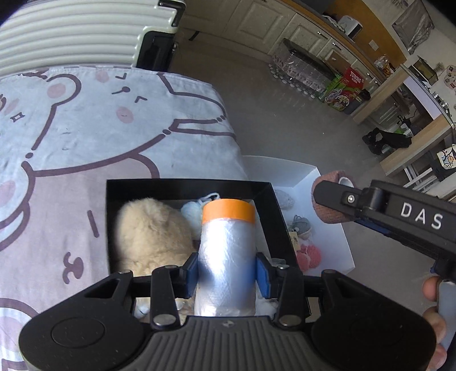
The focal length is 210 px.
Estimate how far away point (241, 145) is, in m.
0.662
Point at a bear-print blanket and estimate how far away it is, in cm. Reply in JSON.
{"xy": [76, 128], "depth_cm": 25.6}
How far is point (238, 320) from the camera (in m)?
0.061
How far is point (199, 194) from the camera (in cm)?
25.6
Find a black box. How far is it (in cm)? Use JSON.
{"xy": [174, 192], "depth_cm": 23.5}
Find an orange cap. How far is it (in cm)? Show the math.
Location: (225, 207)
Endpoints: (202, 211), (254, 211)
Apparent size = 254 - 202 = 52 px
Actual size ≈ 3.8 cm
Distance = focal length * actual size / apparent size = 210 * 3.8 / 52 = 15.3 cm
